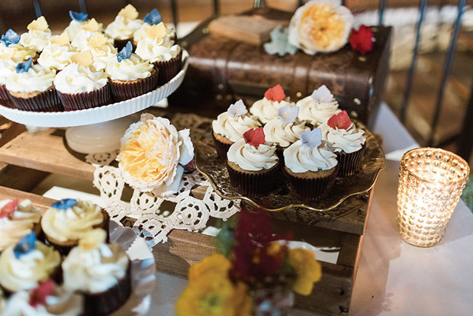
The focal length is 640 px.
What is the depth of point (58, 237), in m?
0.616
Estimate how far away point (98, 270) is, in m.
0.579
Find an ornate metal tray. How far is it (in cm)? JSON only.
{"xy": [282, 189], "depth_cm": 73.9}
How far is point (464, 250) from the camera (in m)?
0.749
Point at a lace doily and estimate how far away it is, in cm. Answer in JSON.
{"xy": [165, 206], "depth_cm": 80.8}
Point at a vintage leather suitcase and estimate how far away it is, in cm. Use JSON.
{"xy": [292, 72], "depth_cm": 89.7}
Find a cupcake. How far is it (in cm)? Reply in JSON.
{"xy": [310, 167], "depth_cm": 69.4}
